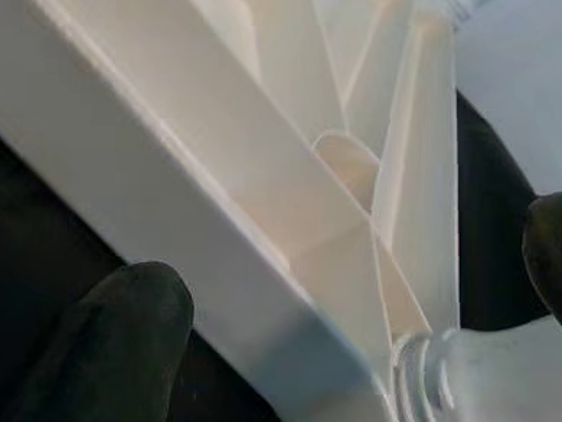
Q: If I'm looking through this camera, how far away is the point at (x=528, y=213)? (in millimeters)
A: about 101mm
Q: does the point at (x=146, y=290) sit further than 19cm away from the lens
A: no
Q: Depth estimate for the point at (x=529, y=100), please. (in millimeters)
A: about 502mm
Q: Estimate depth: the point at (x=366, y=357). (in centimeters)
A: about 14cm
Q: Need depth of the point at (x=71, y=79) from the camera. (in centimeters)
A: about 12cm
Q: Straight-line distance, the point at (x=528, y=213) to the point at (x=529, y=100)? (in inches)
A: about 18in
